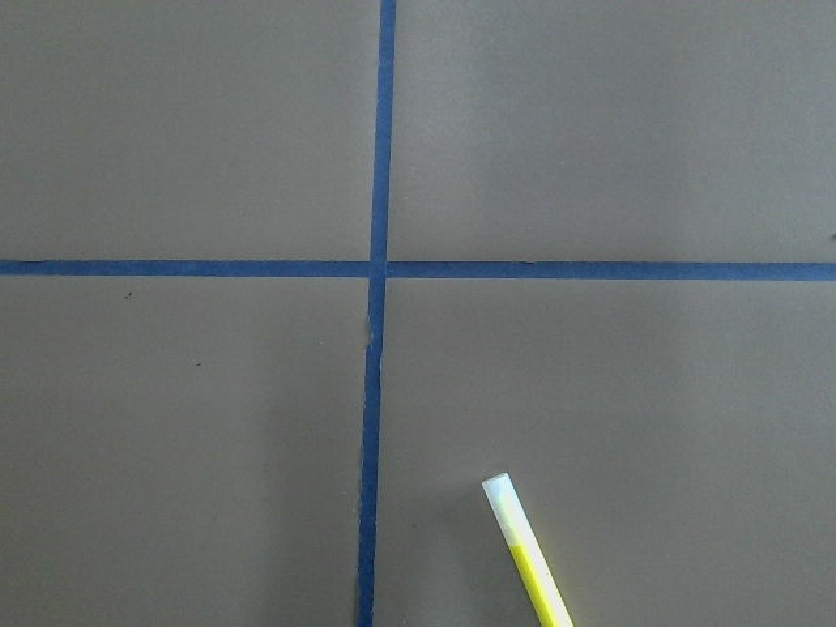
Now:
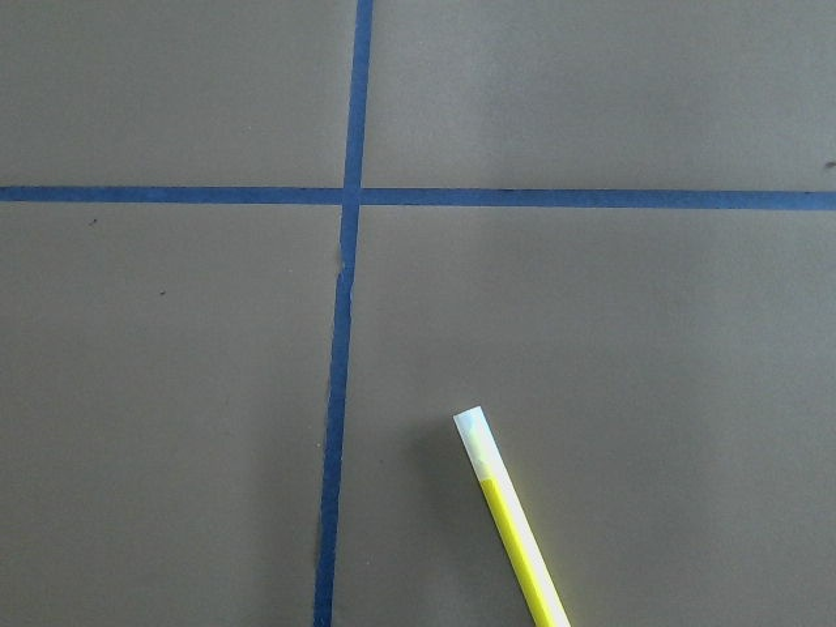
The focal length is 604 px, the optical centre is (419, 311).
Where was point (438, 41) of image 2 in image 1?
[457, 116]
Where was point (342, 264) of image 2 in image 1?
[371, 335]
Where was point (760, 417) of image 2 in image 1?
[772, 479]
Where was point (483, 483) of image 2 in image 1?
[513, 549]
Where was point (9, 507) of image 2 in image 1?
[59, 572]
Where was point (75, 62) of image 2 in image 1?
[104, 137]
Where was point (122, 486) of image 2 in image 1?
[167, 551]
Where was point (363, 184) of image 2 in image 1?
[389, 258]
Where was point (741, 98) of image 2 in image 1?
[750, 171]
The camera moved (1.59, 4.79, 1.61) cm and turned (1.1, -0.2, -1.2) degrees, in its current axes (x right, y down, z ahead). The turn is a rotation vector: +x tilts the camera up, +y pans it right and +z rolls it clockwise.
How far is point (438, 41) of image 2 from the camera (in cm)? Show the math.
In image 1: (457, 116)
Lens distortion: small
Corrected for the turn = (457, 116) rotated by (-1.1, 0.2, 1.2) degrees = (463, 130)
Parallax in y = 130 - 41 = 89 px
Pixels from centre = 130 - 311 = -181 px
Depth = (focal length * move down - pixels from centre * move ahead) / parallax = (604 * 4.79 - (-181) * 1.61) / 89 = (2893.16 - (-291.41)) / 89 = 3184.57 / 89 = 35.8 cm
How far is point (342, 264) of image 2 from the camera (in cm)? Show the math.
In image 1: (371, 335)
Lens distortion: small
Corrected for the turn = (371, 335) rotated by (-1.1, 0.2, 1.2) degrees = (372, 346)
Parallax in y = 346 - 264 = 82 px
Pixels from centre = 346 - 311 = 35 px
Depth = (focal length * move down - pixels from centre * move ahead) / parallax = (604 * 4.79 - 35 * 1.61) / 82 = (2893.16 - 56.35) / 82 = 2836.81 / 82 = 34.6 cm
